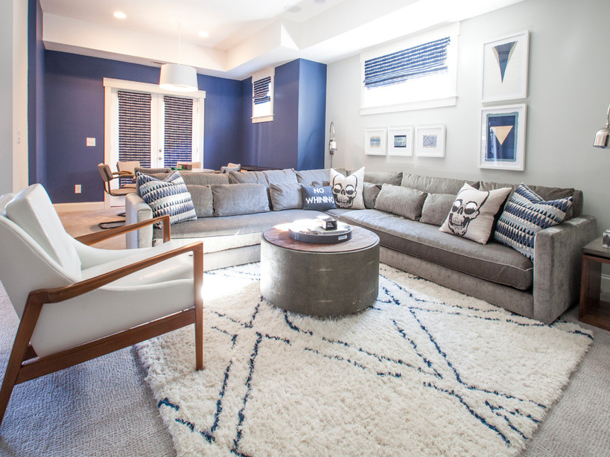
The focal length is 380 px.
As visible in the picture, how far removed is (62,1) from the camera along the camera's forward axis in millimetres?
4767

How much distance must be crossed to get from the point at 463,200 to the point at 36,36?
5447 mm

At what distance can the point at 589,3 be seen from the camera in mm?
3021

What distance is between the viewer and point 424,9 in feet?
12.3

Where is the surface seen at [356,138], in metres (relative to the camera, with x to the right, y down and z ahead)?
(0.73, -1.28, 5.43)

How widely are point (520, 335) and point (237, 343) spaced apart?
1.67 m

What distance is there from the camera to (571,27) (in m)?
3.14

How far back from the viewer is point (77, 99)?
620 cm

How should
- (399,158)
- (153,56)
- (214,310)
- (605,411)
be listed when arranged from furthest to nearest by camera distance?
(153,56)
(399,158)
(214,310)
(605,411)

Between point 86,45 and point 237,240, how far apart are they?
4.39 metres

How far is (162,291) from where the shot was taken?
1.70 meters

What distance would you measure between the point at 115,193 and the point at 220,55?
315cm

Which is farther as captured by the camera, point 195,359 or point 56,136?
point 56,136

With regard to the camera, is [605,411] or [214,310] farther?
[214,310]

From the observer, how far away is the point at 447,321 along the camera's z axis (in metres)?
2.46

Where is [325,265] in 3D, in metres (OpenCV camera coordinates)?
(0.13, 0.23, 2.36)

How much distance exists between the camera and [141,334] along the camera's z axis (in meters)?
1.67

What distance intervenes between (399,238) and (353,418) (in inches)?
81.2

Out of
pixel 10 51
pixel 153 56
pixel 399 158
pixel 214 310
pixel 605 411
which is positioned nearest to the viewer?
pixel 605 411

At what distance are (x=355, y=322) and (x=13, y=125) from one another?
11.4 ft

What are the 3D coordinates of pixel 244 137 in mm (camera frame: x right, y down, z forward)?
(-1232, -1856, 7678)

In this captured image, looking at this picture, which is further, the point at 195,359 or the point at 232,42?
the point at 232,42

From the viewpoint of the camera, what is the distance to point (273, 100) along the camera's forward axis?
6463 millimetres
